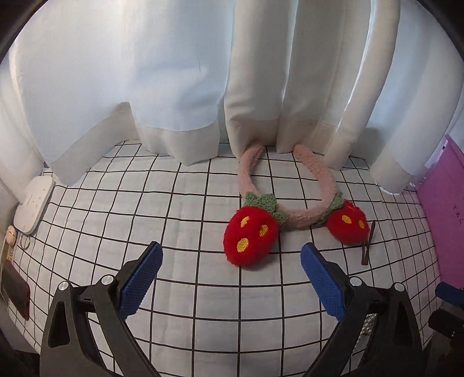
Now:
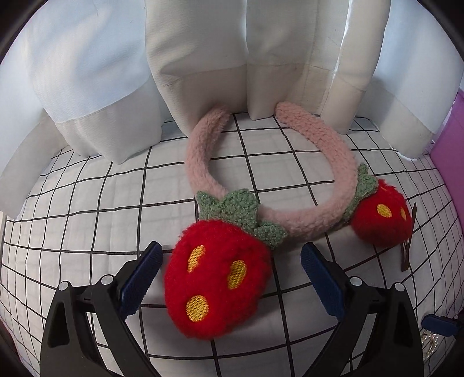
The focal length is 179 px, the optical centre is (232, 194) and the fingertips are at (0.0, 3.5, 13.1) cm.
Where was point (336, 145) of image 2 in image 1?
[326, 178]
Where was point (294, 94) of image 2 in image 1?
[308, 139]
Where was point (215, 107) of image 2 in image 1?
[256, 142]
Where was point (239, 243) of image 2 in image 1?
[265, 217]
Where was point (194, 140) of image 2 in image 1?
[244, 163]
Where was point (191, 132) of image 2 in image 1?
[241, 157]
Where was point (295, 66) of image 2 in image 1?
[311, 122]
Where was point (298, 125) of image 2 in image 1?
[306, 161]
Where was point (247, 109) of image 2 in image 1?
[275, 145]
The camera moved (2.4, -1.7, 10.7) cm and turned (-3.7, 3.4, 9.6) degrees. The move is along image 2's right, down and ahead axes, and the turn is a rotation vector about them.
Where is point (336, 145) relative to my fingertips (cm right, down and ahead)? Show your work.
In image 1: (326, 178)
Lens distortion: significant, but it mostly cancels in the depth
Without the rotation = (326, 178) rotated by (3.7, -3.4, -9.6) degrees = (309, 153)
Parallax in x = 309 - 336 = -27 px
Pixels from centre = 309 - 232 = 77 px
Depth = (focal length * move right - pixels from centre * move ahead) / parallax = (179 * 2.4 - 77 * 10.7) / (-27) = (429.6 - 823.9) / (-27) = -394.3 / (-27) = 14.6 cm
Right of the camera ~ 10.0 cm
Down from the camera ~ -4.7 cm
From the fingertips = (right, down, depth) - fingertips = (10.0, -4.7, 14.6) - (0.0, 3.5, 13.1) = (10.0, -8.2, 1.5) cm
Between the fingers? no
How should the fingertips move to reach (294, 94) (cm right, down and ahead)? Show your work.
In image 1: (308, 139)
Lens distortion: too large to triangulate
Depth by eye ~ 17.6 cm
Right of the camera ~ 7.2 cm
Down from the camera ~ -11.7 cm
From the fingertips = (right, down, depth) - fingertips = (7.2, -11.7, 17.6) - (0.0, 3.5, 13.1) = (7.2, -15.2, 4.5) cm
Between the fingers? no
